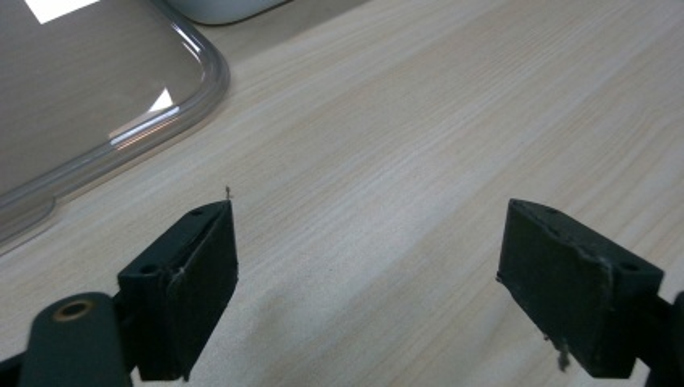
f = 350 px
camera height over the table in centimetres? About 12.5 centimeters.
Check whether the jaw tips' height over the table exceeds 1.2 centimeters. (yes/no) Yes.
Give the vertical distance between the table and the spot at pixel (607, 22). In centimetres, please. About 0.0 centimeters.
